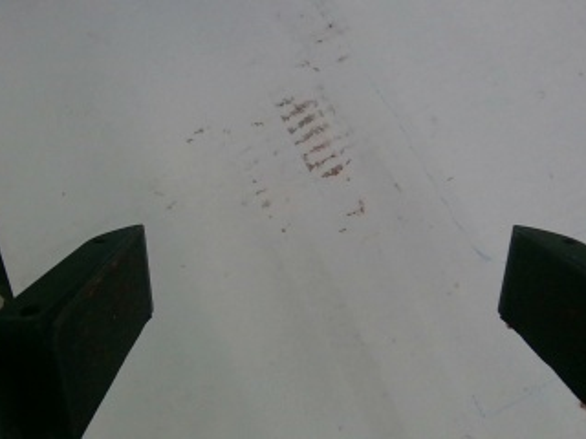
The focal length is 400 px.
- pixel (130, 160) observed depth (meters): 0.293
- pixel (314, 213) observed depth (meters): 0.285
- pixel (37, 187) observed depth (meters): 0.288
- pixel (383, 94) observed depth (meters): 0.307
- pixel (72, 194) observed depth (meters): 0.287
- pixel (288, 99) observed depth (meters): 0.305
